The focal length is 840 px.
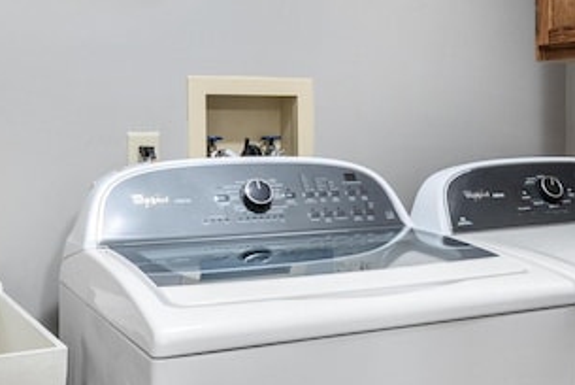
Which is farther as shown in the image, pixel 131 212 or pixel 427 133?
pixel 427 133

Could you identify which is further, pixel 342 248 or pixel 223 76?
pixel 223 76

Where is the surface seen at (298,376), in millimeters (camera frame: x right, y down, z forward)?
(17, 229, 1075)

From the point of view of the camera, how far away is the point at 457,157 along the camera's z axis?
6.96ft

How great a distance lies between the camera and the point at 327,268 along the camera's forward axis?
1.27 metres

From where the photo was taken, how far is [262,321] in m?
1.06

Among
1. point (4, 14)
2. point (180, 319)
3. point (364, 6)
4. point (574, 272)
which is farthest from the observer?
point (364, 6)

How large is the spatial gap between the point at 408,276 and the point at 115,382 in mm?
424

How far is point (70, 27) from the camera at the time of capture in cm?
172

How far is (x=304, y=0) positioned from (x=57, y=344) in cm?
101

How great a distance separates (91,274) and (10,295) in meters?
0.40

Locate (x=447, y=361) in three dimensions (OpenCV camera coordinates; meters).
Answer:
(0.22, 0.23, 1.15)

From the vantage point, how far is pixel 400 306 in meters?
1.13

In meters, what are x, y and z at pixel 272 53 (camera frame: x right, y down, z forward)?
(-0.03, -0.31, 1.89)

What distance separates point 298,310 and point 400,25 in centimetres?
112

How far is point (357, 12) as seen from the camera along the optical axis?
77.6 inches

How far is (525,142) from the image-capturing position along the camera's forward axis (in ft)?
7.26

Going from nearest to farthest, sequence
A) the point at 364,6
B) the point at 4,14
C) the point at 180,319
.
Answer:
the point at 180,319 → the point at 4,14 → the point at 364,6

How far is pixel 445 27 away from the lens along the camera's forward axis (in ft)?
6.83

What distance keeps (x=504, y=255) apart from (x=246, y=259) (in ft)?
1.42

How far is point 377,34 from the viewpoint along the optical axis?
200cm

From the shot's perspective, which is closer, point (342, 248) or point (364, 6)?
point (342, 248)

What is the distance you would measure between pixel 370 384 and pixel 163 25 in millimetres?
978
